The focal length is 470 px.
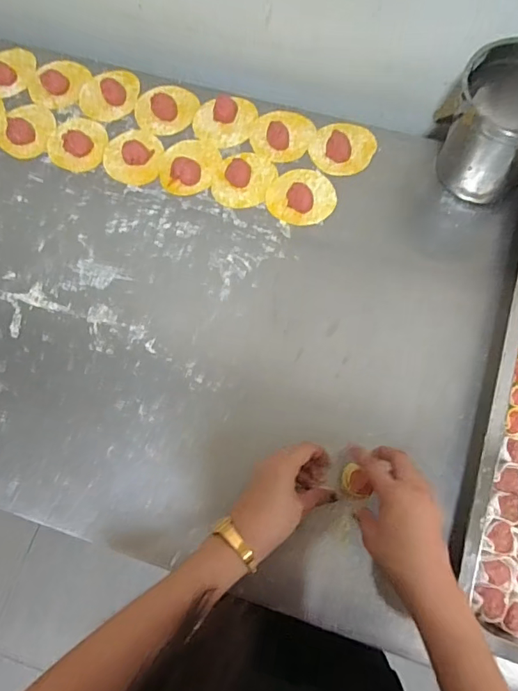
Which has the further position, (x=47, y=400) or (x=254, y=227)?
(x=254, y=227)

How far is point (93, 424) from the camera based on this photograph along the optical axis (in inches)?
20.92

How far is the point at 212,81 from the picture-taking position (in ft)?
2.24

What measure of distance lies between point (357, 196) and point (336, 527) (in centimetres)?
40.3

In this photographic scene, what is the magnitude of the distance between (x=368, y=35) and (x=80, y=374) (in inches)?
20.92

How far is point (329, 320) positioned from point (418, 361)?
111 mm

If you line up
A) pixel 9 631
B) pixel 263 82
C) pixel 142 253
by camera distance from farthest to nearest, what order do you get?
pixel 9 631 → pixel 263 82 → pixel 142 253

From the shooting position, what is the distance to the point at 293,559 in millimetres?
483

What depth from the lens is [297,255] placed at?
1.922 ft

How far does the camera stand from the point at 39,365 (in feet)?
1.82

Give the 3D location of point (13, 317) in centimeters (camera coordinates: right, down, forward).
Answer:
(-29.6, -3.4, 57.0)

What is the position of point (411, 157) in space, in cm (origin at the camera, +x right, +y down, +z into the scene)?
(20.3, -24.9, 62.9)

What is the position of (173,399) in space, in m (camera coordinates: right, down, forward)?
(-0.097, 0.061, 0.537)

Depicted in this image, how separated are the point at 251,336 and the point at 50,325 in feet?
0.80

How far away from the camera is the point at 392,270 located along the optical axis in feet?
1.89

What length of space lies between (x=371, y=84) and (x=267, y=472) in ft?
1.68

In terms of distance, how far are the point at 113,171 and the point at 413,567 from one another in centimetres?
57.7

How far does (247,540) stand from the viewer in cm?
41.7

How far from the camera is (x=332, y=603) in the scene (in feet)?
1.55

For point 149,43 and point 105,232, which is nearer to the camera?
point 105,232

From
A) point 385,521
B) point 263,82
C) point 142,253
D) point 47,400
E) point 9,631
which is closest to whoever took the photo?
point 385,521

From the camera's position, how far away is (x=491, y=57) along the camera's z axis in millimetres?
516

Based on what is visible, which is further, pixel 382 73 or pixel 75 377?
pixel 382 73
